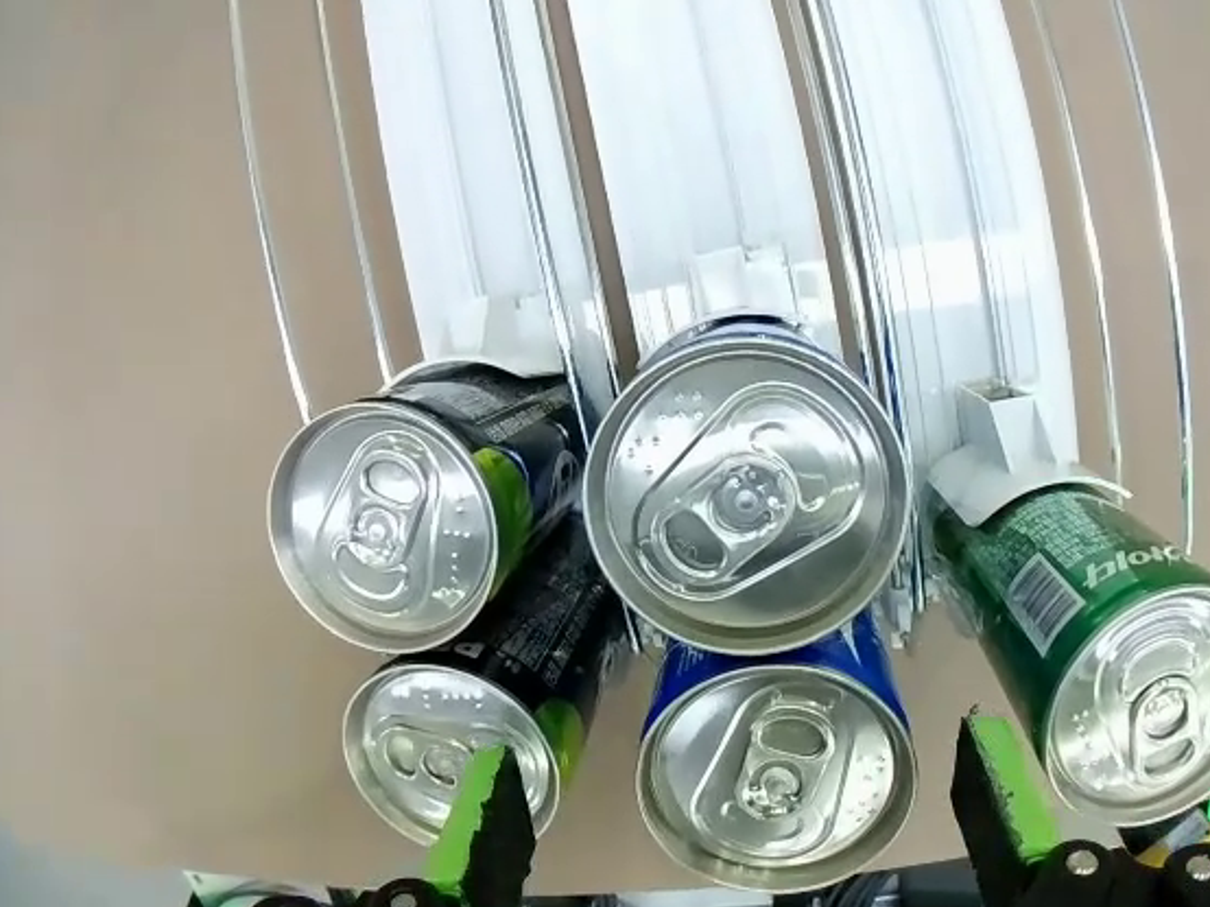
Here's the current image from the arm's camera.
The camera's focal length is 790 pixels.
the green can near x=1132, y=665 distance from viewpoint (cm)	12.4
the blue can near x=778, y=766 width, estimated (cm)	5.0
